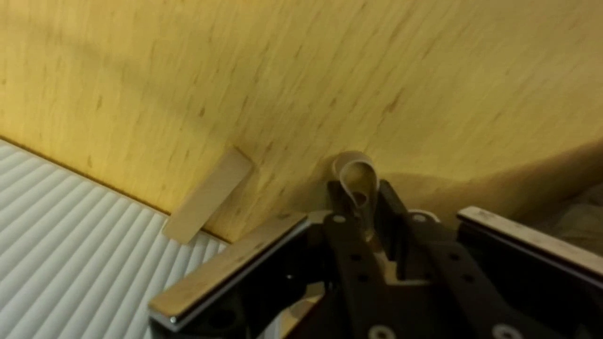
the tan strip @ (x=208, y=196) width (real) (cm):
1.4
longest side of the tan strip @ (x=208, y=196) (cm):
5.5
